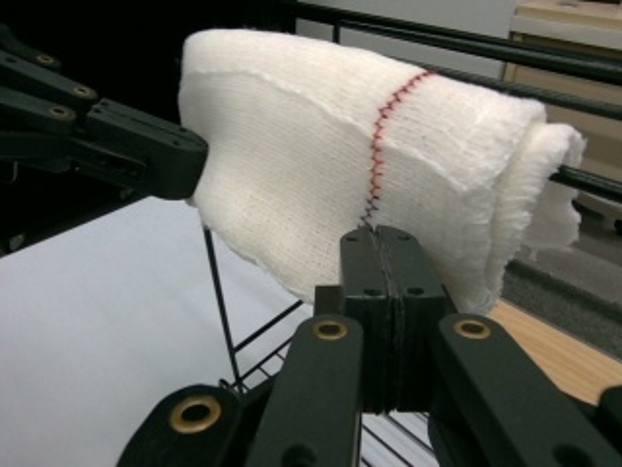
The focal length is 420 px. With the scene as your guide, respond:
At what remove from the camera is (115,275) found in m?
0.46

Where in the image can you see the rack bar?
(607, 78)

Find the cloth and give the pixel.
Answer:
(335, 166)

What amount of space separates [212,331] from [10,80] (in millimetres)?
286

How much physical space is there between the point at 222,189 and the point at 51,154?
54mm

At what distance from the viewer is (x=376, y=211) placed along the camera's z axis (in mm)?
123

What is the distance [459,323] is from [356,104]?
0.249ft

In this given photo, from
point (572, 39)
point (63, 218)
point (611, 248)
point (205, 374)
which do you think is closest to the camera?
point (205, 374)

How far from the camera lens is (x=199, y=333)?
1.303ft

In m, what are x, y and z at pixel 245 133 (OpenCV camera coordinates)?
(-0.022, -0.034, 0.147)

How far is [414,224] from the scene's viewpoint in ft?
0.36

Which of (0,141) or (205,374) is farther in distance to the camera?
(205,374)

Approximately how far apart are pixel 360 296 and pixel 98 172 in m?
0.12

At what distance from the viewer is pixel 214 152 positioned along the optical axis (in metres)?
0.16

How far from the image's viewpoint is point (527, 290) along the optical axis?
128.5cm

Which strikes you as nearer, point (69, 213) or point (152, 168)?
point (152, 168)

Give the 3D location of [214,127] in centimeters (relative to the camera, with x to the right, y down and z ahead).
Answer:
(-3.5, -3.9, 15.7)

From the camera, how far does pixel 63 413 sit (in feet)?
1.11

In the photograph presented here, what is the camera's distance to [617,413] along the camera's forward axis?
4.8 cm
